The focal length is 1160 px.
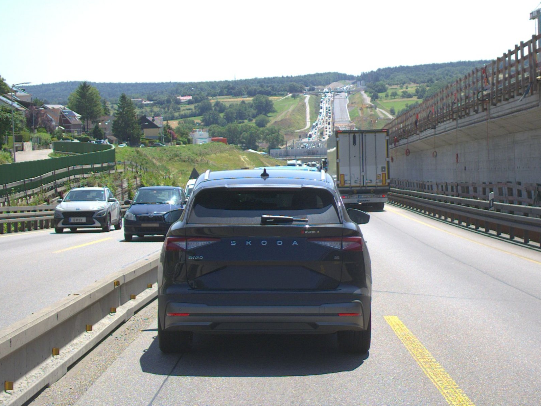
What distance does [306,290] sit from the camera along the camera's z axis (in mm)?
8786

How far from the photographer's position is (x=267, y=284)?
898cm

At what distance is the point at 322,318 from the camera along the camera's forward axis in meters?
8.86

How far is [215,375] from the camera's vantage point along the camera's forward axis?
905 centimetres

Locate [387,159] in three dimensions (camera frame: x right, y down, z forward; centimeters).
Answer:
(569, -211, 5619)

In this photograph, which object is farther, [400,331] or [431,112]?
[431,112]

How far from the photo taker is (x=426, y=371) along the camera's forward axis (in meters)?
9.26

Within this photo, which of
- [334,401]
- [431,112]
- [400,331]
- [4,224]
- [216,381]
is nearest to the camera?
[334,401]

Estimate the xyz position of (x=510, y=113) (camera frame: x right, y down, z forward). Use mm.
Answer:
(9457, -3497, 45561)

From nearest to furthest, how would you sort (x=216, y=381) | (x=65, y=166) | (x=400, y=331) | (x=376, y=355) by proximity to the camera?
(x=216, y=381)
(x=376, y=355)
(x=400, y=331)
(x=65, y=166)

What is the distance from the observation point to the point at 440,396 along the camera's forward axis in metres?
8.26

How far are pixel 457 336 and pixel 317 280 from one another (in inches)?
117

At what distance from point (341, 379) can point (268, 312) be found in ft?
2.47

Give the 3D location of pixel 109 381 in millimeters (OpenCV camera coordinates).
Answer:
(-1224, 1351, 8854)

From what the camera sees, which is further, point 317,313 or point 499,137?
point 499,137

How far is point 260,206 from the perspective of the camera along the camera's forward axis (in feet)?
29.7

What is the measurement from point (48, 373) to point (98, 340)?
1.82 metres

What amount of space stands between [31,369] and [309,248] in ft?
7.51

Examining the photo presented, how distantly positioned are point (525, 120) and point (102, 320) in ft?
117

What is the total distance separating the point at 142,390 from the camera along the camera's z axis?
8.41 m

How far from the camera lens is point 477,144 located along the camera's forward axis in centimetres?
6202

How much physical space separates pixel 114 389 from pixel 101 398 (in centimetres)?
35

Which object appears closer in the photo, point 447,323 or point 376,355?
point 376,355
